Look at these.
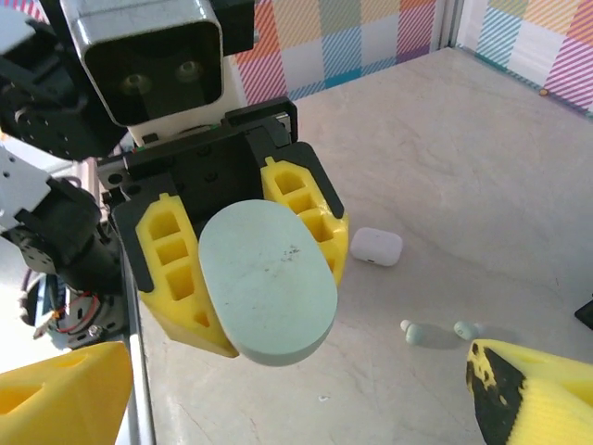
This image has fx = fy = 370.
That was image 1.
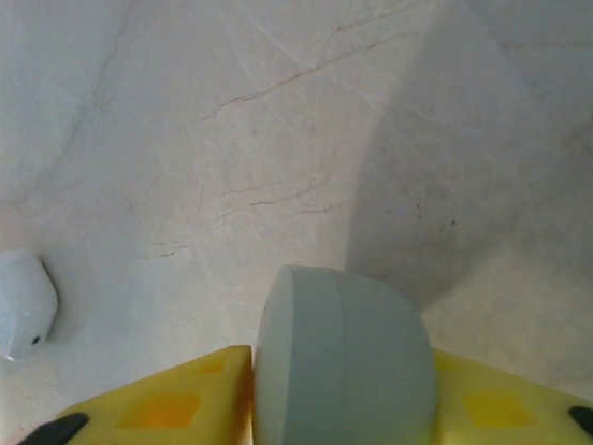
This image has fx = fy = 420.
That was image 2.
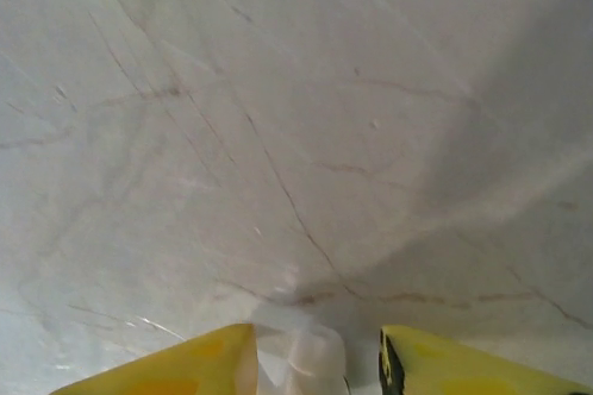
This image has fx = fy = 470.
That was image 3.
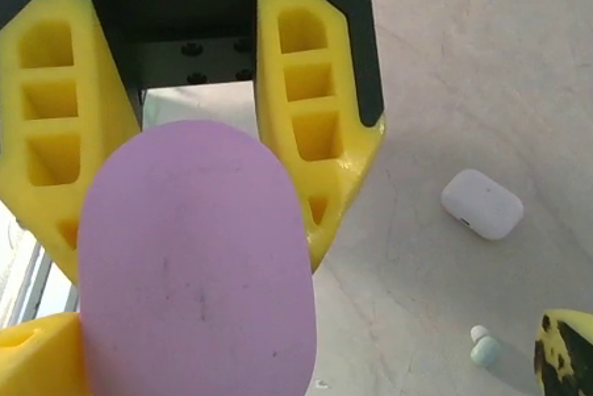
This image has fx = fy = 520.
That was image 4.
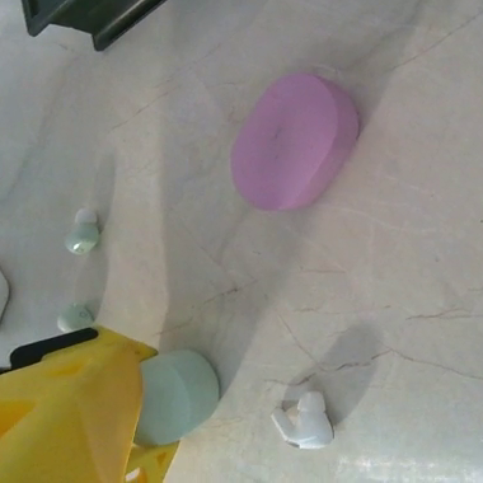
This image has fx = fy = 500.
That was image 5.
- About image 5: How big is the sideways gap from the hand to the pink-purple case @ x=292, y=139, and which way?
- Left by 0.009 metres.
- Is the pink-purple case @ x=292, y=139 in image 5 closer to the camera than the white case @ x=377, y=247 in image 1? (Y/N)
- Y.
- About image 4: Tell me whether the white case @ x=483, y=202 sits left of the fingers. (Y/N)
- N.
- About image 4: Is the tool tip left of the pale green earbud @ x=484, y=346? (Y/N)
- Y.
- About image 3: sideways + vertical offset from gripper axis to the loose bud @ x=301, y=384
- Left by 0.003 metres, down by 0.012 metres.
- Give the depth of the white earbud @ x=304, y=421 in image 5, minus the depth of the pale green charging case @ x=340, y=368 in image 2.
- 0.142 metres.
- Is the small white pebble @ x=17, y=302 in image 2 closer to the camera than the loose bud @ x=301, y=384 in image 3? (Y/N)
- N.
